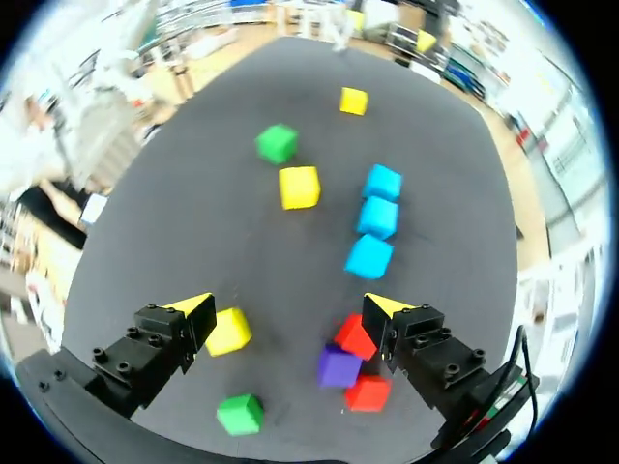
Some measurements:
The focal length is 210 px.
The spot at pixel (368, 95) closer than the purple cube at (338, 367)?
no
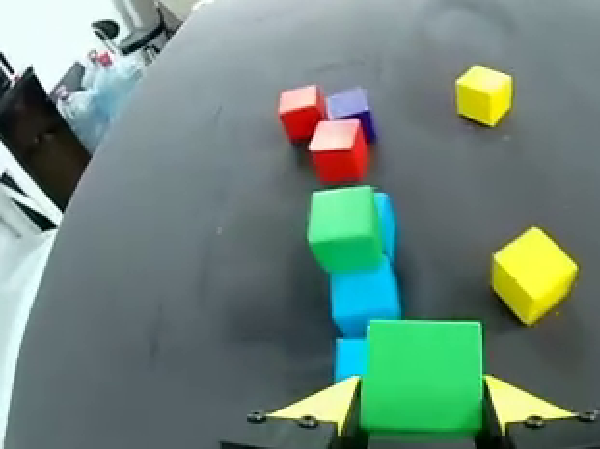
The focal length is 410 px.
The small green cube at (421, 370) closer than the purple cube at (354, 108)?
yes
